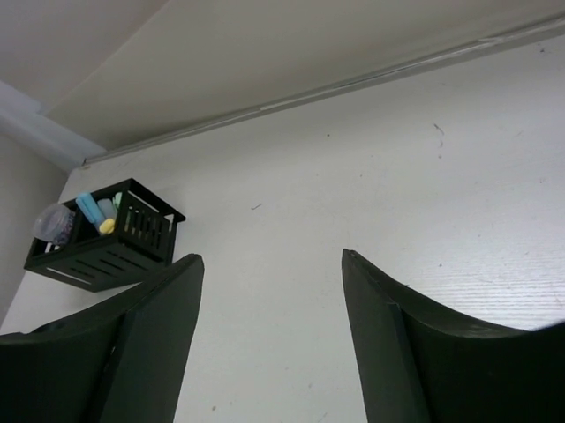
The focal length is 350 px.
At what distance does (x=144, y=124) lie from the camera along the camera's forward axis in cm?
79.7

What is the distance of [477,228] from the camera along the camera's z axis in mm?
399

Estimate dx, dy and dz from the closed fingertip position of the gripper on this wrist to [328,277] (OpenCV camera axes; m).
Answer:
(0.062, 0.061, 0.297)

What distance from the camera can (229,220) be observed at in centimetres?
56.4

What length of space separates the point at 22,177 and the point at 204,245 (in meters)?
0.591

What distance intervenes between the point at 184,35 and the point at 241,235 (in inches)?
13.41

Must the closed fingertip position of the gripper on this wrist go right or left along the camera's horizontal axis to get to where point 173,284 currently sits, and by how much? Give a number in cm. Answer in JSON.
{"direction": "left", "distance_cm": 3.0}

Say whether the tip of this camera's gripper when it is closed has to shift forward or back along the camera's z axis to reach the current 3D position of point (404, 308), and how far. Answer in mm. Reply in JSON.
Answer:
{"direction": "back", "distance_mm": 66}

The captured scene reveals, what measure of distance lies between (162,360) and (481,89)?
1.783 feet

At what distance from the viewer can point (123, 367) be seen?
0.077 m

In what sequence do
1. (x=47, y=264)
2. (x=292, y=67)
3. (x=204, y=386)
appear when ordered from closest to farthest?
(x=204, y=386) → (x=47, y=264) → (x=292, y=67)

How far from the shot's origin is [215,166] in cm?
64.3

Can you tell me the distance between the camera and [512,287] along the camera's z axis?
0.357m

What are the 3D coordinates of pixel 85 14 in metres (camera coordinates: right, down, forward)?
(-0.318, -0.319, 0.551)

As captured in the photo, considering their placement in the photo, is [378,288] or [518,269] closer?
[378,288]

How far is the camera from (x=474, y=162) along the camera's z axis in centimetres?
43.9

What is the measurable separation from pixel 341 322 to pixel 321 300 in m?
0.037

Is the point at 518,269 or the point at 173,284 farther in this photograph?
the point at 518,269

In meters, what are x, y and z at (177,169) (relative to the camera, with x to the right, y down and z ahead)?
(-0.211, -0.088, 0.688)

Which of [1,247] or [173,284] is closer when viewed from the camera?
[173,284]

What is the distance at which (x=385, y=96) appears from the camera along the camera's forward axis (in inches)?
21.84

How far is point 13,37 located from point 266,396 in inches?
28.67

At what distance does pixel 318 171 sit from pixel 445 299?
0.839ft

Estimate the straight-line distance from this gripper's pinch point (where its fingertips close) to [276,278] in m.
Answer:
0.335

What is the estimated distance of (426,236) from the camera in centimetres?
41.9

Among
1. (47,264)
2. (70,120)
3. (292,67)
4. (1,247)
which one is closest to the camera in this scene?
(47,264)

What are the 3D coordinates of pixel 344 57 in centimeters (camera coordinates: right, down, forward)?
(10.2, -26.5, 58.8)
